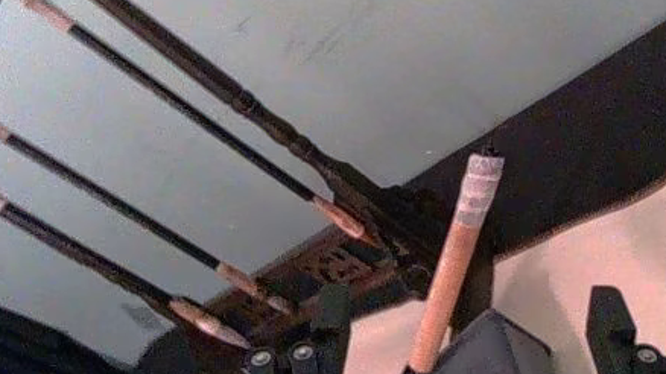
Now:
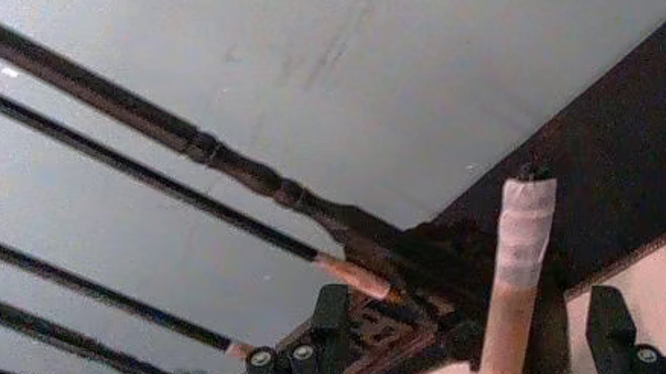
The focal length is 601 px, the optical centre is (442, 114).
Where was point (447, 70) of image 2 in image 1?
[425, 69]
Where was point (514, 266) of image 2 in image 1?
[468, 211]
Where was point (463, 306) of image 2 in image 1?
[417, 251]
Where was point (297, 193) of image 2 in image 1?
[307, 147]
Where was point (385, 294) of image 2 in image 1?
[360, 234]
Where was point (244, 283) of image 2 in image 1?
[207, 229]
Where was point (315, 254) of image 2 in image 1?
[312, 196]
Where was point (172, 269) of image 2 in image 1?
[143, 208]
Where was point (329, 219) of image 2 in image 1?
[327, 170]
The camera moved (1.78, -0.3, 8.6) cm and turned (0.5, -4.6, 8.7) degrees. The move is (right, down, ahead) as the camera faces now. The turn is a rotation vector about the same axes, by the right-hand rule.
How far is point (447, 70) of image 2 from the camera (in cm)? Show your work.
Same point in image 1: (425, 69)
Lens distortion: small
With the camera's turn undone = (425, 69) rotated by (-0.5, 4.6, -8.7) degrees = (467, 74)
Parallax in x = 467 − 447 = 20 px
Pixels from centre = 467 − 442 = 25 px
Depth = (focal length × move right − pixels from centre × move ahead) / parallax = (601 × 1.78 − 25 × 8.6) / 20 = (1069.78 − 215) / 20 = 854.78 / 20 = 42.7 cm
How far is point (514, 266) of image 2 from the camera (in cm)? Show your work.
Same point in image 1: (468, 211)
Lens distortion: small
With the camera's turn undone = (468, 211) rotated by (-0.5, 4.6, -8.7) degrees = (531, 208)
Parallax in y = 208 − 266 = -58 px
Pixels from centre = 208 − 114 = 94 px
Depth = (focal length × move down − pixels from centre × move ahead) / parallax = (601 × (-0.3) − 94 × 8.6) / (-58) = (-180.3 − 808.4) / (-58) = -988.7 / (-58) = 17.0 cm
